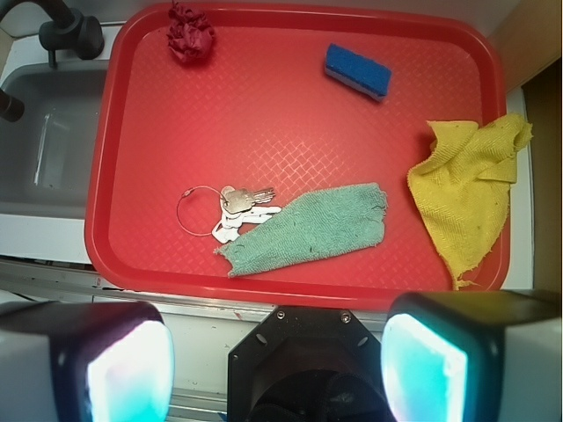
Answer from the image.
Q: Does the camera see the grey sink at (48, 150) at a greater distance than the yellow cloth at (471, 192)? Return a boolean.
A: true
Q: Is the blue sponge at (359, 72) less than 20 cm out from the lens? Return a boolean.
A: false
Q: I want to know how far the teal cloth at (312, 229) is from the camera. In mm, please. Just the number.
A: 275
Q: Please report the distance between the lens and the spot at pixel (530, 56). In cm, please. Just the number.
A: 25.0
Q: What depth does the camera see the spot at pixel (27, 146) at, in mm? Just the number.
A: 308
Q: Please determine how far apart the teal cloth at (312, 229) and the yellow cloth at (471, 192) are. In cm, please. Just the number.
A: 15.4
